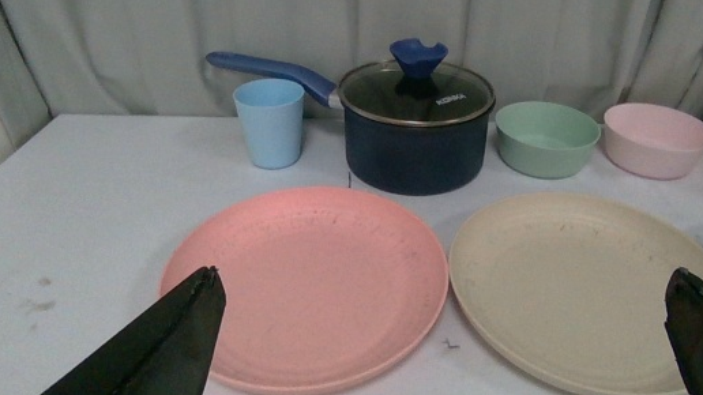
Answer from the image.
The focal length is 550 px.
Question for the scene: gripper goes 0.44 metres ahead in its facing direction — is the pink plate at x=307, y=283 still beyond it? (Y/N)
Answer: N
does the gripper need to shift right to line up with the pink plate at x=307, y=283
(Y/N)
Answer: N
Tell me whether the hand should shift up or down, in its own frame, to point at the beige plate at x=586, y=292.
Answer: down
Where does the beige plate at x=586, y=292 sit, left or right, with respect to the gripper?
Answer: right
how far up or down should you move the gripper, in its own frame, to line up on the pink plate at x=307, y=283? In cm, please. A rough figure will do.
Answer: 25 down
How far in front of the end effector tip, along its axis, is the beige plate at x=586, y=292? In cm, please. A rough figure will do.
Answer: 25
